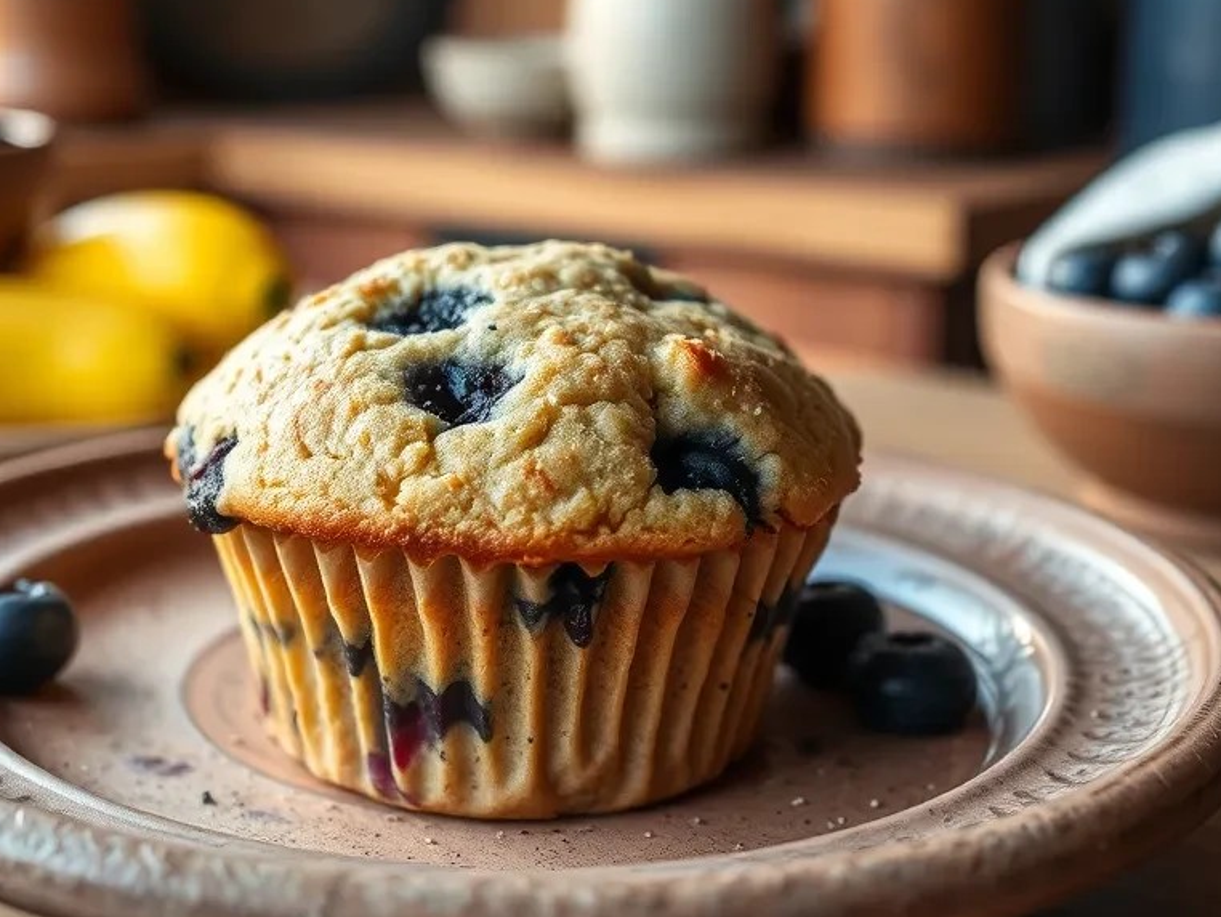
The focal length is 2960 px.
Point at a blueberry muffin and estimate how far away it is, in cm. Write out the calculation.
Position in the image: (516, 523)
Edge pixels: (191, 512), (826, 537)
Span in the image = √((826 − 191)² + (537 − 512)²) = 635 px
Actual span ≈ 8.4 cm
Distance from the camera = focal length × actual span ÷ span in the image = 2960 × 8.4 ÷ 635 = 39.2 cm
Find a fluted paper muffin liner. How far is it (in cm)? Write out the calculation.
Position in the image: (516, 670)
Edge pixels: (255, 666), (773, 670)
Span in the image = √((773 − 255)² + (670 − 666)²) = 518 px
Actual span ≈ 6.8 cm
Distance from the camera = focal length × actual span ÷ span in the image = 2960 × 6.8 ÷ 518 = 38.9 cm
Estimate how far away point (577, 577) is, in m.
0.383
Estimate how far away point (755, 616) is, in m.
0.396
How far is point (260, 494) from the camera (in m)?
0.387
